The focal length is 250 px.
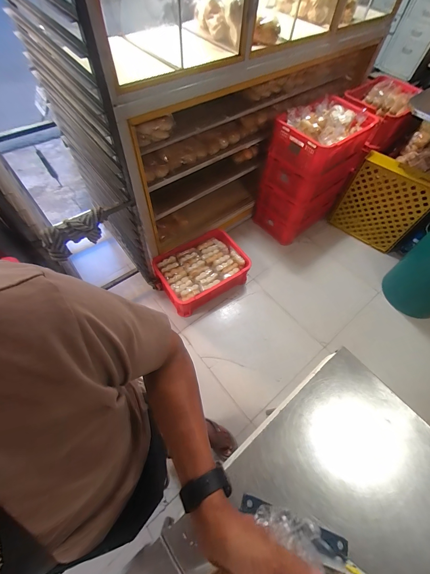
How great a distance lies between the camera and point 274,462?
56.8cm

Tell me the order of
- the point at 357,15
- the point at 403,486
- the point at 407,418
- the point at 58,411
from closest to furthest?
the point at 58,411 → the point at 403,486 → the point at 407,418 → the point at 357,15

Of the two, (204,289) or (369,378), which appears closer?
(369,378)

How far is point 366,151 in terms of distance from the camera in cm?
155.6

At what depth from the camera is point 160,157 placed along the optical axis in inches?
48.06

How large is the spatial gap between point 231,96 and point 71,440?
51.50 inches

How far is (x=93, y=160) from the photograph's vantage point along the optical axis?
111.5 centimetres

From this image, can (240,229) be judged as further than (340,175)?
Yes

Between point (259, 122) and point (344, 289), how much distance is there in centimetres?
115.3

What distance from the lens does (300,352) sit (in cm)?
137.7

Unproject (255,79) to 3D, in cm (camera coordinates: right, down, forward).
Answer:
(17.8, -90.8, 109.9)

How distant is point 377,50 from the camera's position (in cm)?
149.8

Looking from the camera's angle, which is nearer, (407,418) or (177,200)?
(407,418)

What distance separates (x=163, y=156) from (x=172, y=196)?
0.655 ft

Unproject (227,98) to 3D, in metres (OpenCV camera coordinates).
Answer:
(0.056, -0.813, 1.084)

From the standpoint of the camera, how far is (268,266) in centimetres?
183.3

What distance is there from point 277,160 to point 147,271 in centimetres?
97.6

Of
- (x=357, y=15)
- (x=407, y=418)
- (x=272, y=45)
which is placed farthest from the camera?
(x=357, y=15)

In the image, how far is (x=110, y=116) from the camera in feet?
2.509

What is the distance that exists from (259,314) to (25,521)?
140.4 cm

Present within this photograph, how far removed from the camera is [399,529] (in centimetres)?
51.3

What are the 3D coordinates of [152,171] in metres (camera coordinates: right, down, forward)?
(-0.300, -0.557, 1.213)

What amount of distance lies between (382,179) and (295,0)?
3.375 ft
